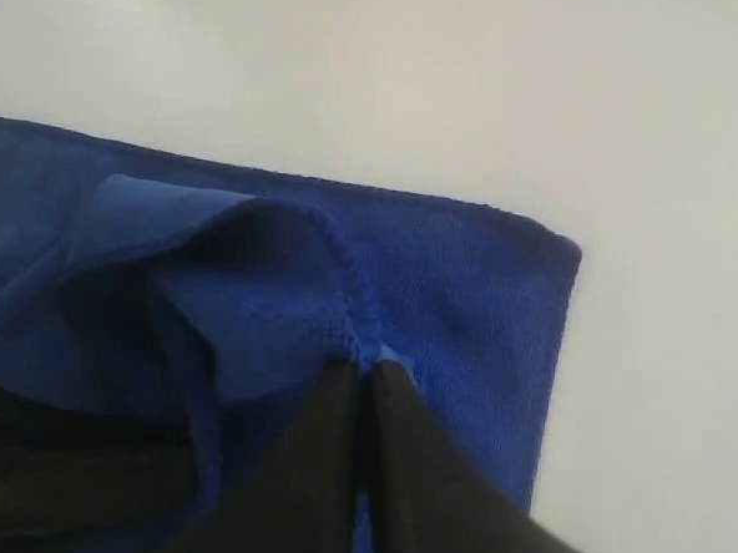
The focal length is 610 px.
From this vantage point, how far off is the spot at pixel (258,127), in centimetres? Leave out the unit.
25.2

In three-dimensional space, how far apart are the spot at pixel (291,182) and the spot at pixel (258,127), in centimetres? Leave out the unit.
3.0

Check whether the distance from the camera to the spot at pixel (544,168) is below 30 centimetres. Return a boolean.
true

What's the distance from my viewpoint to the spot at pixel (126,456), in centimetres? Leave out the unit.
21.8

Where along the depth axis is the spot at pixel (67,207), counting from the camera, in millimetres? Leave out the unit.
257

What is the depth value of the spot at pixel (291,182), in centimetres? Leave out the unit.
24.2

